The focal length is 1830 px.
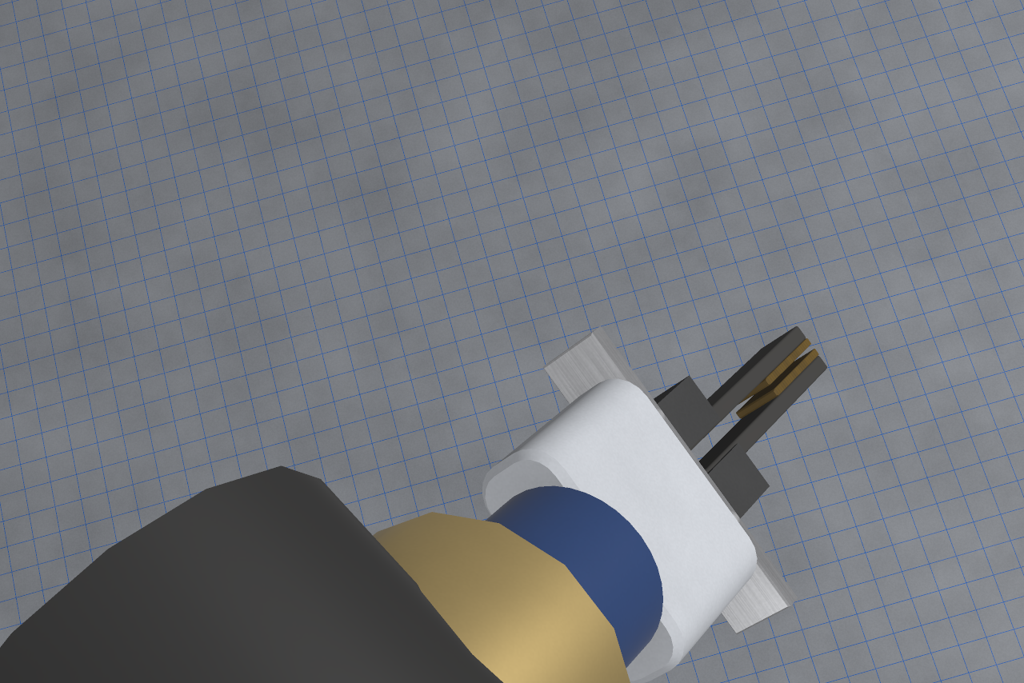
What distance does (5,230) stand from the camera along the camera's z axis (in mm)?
1015

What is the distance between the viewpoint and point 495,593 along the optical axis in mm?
379

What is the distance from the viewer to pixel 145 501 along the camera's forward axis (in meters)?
0.953

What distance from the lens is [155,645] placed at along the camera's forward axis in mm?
326

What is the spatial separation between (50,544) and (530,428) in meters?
0.256

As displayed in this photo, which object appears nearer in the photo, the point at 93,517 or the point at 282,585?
the point at 282,585

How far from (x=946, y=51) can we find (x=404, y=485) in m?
0.381

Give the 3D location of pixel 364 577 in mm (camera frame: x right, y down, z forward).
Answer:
(-28, 45, 351)

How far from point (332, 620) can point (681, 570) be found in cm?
14.4

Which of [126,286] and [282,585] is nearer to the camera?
[282,585]

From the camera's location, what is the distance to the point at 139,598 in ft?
1.079

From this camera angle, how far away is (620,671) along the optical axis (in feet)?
1.290

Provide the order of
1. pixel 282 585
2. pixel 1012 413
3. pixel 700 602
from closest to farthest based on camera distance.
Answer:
pixel 282 585 < pixel 700 602 < pixel 1012 413

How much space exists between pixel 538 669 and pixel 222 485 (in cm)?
7.5

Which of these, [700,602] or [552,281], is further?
[552,281]

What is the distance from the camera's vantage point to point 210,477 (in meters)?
0.954

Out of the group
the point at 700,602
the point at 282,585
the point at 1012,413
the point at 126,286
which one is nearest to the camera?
the point at 282,585

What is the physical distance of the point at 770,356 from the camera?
548 mm

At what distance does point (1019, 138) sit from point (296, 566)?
28.70 inches

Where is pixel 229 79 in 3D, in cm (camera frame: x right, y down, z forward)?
(-16.0, -14.8, 103.7)

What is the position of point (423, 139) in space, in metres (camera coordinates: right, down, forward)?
(-0.049, -0.112, 1.013)

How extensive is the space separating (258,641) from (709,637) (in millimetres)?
599

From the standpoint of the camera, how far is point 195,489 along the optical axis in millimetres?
953
